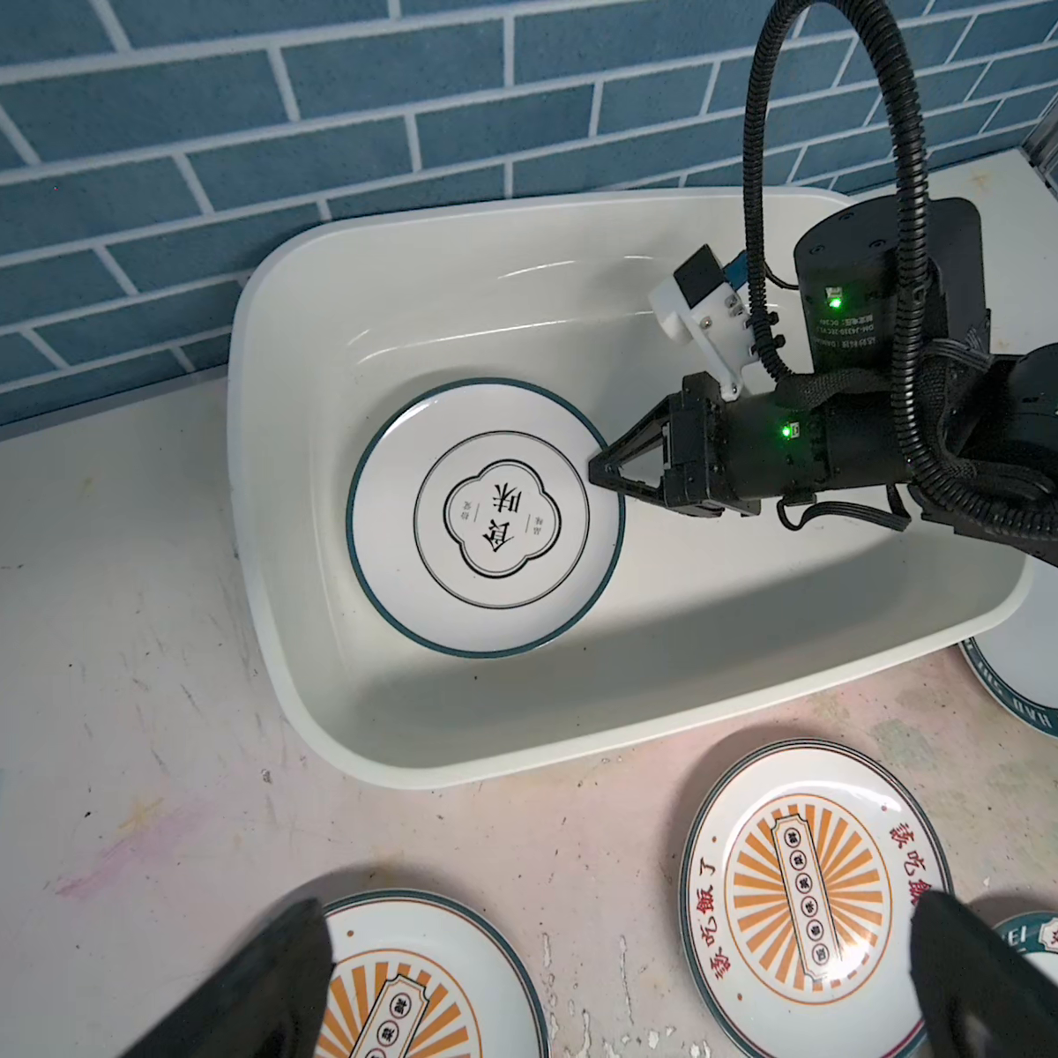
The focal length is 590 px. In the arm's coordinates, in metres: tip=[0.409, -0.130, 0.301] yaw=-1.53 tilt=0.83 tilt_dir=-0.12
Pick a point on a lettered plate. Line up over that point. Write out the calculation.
Lettered plate: at (484, 534)
Spot straight below the gripper: (530, 843)
Offset right in the image ≈ -0.040 m
Offset up in the image ≈ 0.182 m
Image right, in the arm's axes = (cos(yaw), sin(yaw)) = (cos(-1.53), sin(-1.53)) = (0.041, -0.999)
Image up, in the arm's axes = (-sin(yaw), cos(yaw)) = (0.999, 0.041)
Move = offset right × image right + offset up × image up = -0.040 × (0.041, -0.999) + 0.182 × (0.999, 0.041) = (0.180, 0.047) m
Target = tip + move = (0.409, -0.130) + (0.180, 0.047) = (0.589, -0.083) m
Length of the move = √(0.180² + 0.047²) = 0.186 m
Lined up already (within 0.02 m)? 0.186 ≥ 0.02, so no
